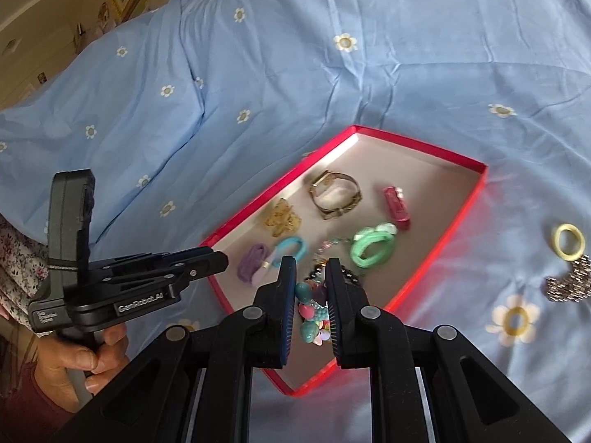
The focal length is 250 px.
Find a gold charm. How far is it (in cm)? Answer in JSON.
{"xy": [282, 218], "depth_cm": 28.2}
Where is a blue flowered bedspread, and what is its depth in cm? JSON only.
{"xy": [479, 54], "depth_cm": 32.0}
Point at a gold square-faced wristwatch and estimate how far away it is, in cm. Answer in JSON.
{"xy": [328, 179], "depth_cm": 31.3}
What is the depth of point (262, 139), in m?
0.519
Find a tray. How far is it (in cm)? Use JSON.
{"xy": [440, 182], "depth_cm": 26.1}
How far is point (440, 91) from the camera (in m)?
0.366
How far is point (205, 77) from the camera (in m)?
0.712
